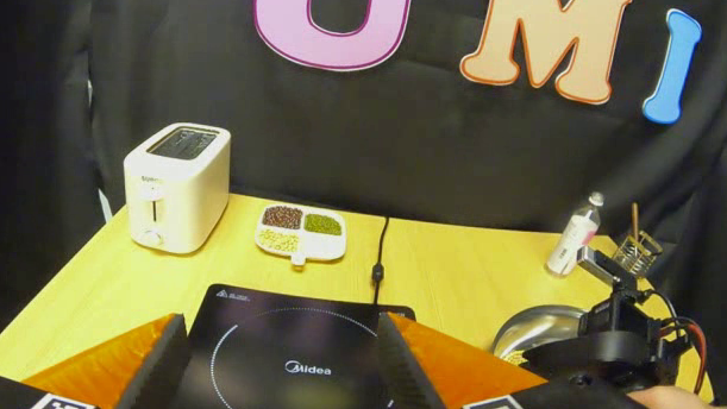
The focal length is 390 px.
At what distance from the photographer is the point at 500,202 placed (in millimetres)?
760

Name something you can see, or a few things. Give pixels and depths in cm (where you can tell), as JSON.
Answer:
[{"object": "bottle", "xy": [575, 237], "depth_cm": 61.3}, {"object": "toaster", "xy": [176, 201], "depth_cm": 46.4}, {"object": "cooktop", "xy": [295, 385], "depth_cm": 34.0}, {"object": "pot", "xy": [533, 328]}, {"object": "divided dish", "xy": [300, 234], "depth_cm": 62.1}, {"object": "small glass holder", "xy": [634, 256]}]

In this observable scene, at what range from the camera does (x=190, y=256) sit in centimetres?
51.7

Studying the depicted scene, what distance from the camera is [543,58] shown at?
58.4cm

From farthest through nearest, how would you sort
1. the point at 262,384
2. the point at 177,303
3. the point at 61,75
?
the point at 61,75 > the point at 177,303 > the point at 262,384

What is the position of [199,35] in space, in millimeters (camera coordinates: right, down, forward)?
(-288, -346, 574)

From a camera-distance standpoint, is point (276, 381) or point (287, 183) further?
point (287, 183)

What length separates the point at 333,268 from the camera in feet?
1.935

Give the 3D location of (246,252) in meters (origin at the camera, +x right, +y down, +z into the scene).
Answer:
(-0.176, 0.088, 0.563)

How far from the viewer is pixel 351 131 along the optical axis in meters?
0.673

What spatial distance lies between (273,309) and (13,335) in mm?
320

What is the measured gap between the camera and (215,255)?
53.8 cm

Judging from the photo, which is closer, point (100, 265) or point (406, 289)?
point (100, 265)

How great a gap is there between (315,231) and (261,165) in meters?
0.193

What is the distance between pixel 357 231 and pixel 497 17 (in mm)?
501

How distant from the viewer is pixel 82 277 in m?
0.399

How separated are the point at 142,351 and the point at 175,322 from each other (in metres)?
0.025

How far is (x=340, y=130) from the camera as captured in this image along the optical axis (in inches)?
26.47
